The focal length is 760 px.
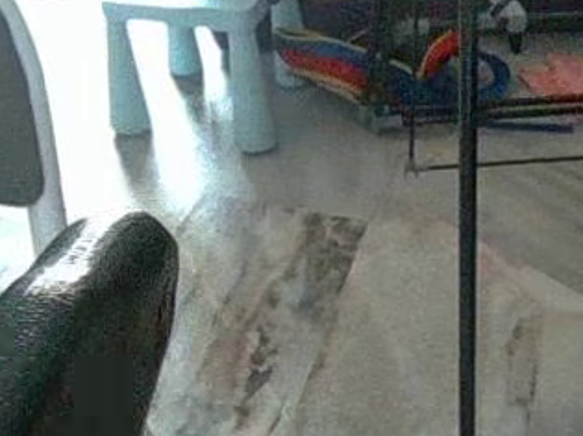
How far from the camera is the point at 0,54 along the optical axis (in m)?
0.417

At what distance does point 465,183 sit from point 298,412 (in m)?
0.425

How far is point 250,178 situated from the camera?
4.455 ft

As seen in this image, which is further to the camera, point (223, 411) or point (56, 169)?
point (223, 411)

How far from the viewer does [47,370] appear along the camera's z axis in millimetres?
69

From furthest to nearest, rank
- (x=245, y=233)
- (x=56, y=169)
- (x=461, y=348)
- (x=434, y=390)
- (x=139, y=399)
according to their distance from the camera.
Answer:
(x=245, y=233)
(x=434, y=390)
(x=461, y=348)
(x=56, y=169)
(x=139, y=399)

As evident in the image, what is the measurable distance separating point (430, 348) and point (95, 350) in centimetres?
100.1

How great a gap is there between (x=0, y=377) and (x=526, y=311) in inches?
42.66

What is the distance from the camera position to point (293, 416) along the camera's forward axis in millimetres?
977

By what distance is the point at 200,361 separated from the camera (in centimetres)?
105.5

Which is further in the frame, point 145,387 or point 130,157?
point 130,157

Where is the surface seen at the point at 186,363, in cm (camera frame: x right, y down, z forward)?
(-14.0, 19.8, 105.4)

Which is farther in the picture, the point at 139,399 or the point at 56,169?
the point at 56,169

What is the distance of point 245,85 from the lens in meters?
1.333

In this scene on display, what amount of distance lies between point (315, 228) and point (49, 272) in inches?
45.74

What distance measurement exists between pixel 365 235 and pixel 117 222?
3.720 feet

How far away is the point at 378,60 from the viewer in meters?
1.244

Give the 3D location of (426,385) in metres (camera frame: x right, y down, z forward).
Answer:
(0.182, 0.224, 0.997)

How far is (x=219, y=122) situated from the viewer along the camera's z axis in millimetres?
1490

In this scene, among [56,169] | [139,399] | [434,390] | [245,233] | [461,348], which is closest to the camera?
[139,399]

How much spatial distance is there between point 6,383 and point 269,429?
0.934 m

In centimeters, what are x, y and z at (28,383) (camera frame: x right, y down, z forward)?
(-2.2, 1.4, 6.7)

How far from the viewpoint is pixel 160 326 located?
100 millimetres
